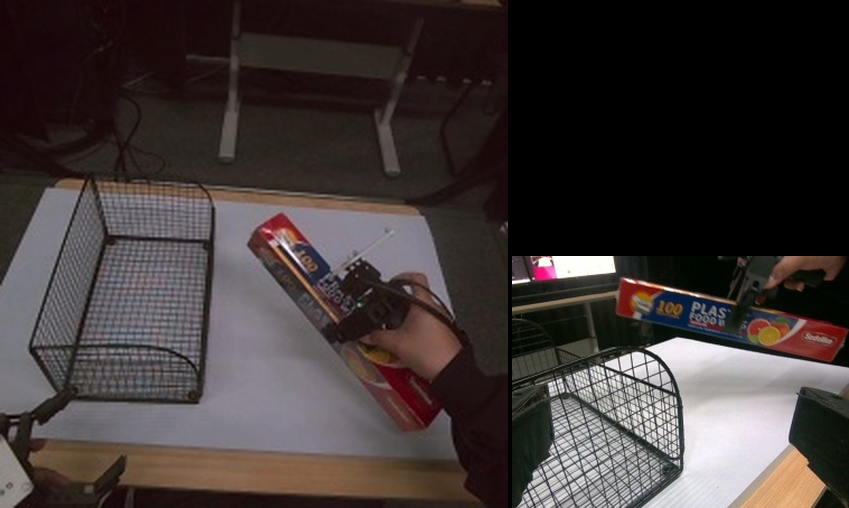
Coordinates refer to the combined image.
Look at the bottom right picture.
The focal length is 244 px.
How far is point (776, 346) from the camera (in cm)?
36.7
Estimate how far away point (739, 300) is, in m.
0.336
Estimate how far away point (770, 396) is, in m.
0.423
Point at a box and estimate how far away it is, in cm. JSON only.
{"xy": [691, 310], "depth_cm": 36.1}
